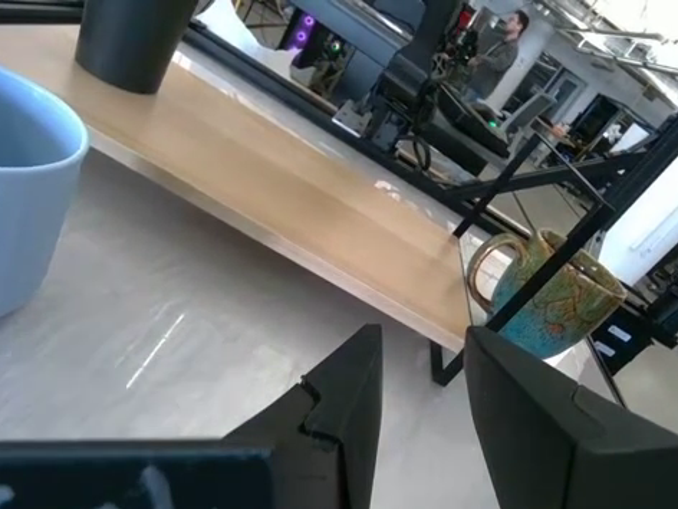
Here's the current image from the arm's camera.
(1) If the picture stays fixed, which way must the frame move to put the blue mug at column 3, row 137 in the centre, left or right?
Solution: Left.
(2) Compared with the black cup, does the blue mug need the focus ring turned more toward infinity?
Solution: No.
